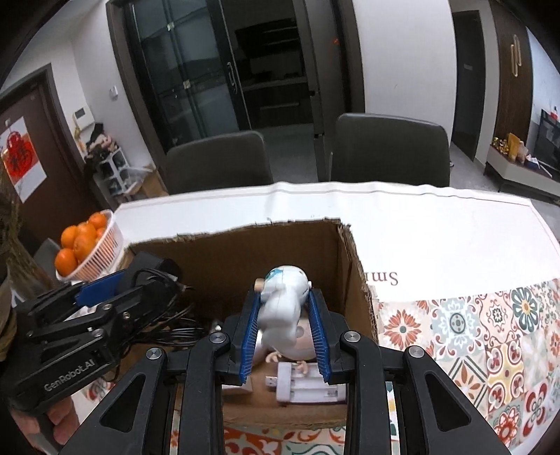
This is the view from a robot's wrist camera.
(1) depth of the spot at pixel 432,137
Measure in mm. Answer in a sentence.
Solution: The spot at pixel 432,137 has a depth from the camera of 471 mm.
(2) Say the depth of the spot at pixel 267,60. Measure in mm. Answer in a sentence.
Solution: The distance from the camera to the spot at pixel 267,60 comes out to 2233 mm.
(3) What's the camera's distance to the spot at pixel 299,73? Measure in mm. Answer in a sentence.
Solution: Relative to the camera, the spot at pixel 299,73 sits at a depth of 2339 mm.
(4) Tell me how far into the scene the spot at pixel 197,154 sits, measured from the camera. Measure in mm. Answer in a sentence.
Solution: The distance from the camera to the spot at pixel 197,154 comes out to 572 mm.
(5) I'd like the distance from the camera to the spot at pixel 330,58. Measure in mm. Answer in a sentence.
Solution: Relative to the camera, the spot at pixel 330,58 sits at a depth of 938 mm.
